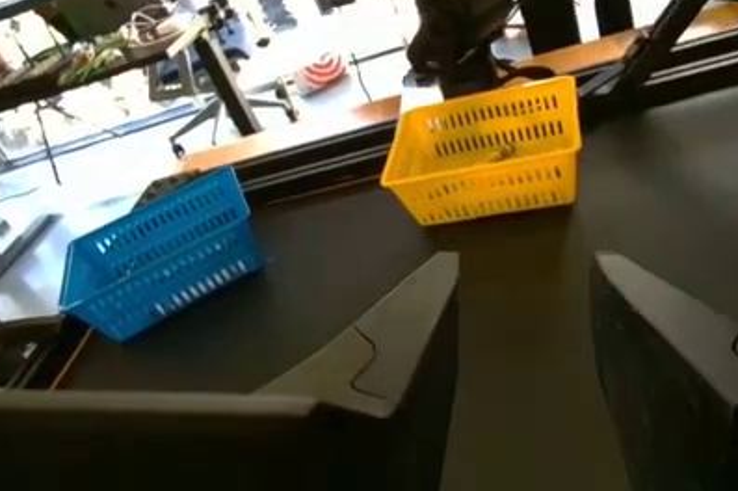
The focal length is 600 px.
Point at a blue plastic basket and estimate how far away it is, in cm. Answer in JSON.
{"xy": [162, 266], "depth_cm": 46.9}
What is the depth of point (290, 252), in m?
0.522
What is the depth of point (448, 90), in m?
0.553
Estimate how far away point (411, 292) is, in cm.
8.6
